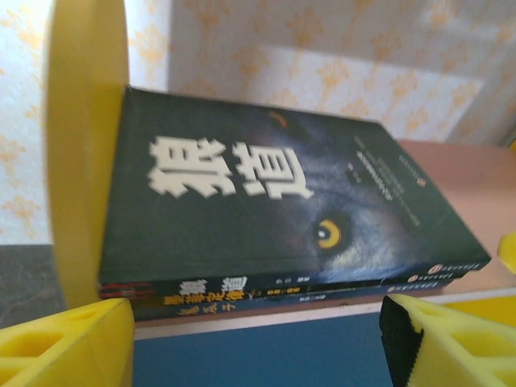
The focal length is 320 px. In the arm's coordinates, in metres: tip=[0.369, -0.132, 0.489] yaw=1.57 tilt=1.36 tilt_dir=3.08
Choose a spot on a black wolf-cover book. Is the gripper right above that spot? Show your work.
Black wolf-cover book: at (239, 197)
Where the gripper would land: (236, 356)
Gap right in the picture ≈ -0.004 m
Gap up in the picture ≈ 0.080 m
Picture right, in the arm's axes = (cos(yaw), sin(yaw)) = (cos(1.57), sin(1.57)) = (0.001, 1.000)
Picture up, in the arm's axes = (-sin(yaw), cos(yaw)) = (-1.000, 0.001)
Move = gap right * picture right + gap up * picture up = -0.004 * (0.001, 1.000) + 0.080 * (-1.000, 0.001) = (-0.080, -0.004) m
Target = tip + move = (0.369, -0.132) + (-0.080, -0.004) = (0.289, -0.136) m
Length of the move = sqrt((-0.080)^2 + (-0.004)^2) = 0.080 m
Lined up (within 0.02 m)? 0.080 >= 0.02, so no
